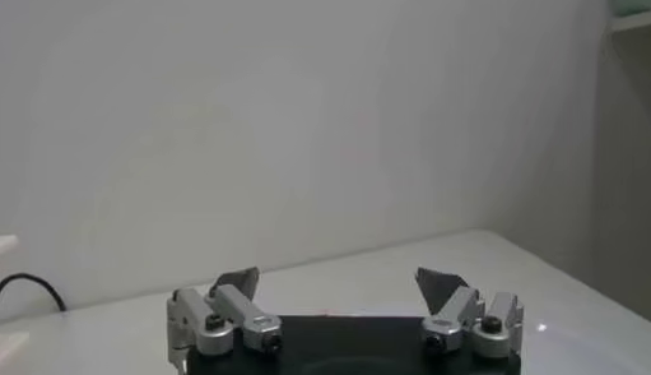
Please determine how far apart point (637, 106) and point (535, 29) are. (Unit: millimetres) 212 millimetres
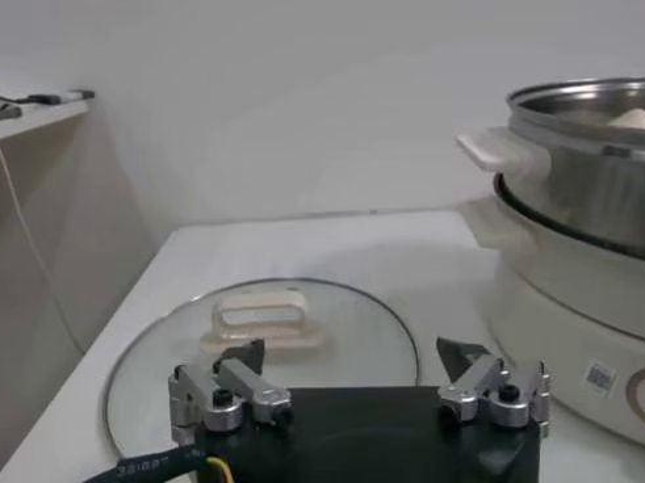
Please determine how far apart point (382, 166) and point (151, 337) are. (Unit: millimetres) 423 millimetres
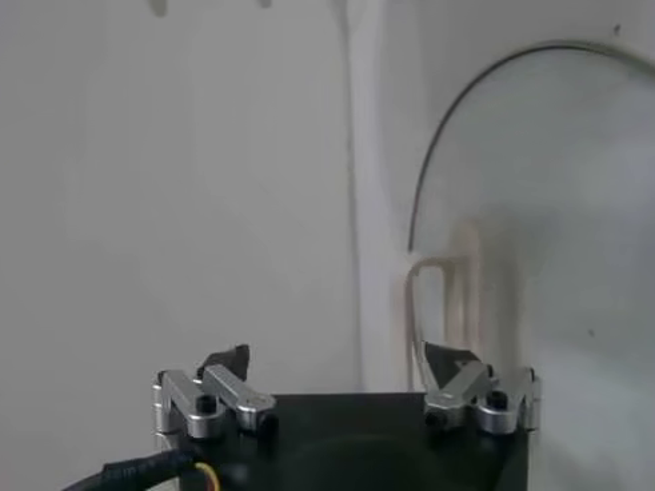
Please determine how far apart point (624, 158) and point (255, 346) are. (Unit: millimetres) 486 millimetres
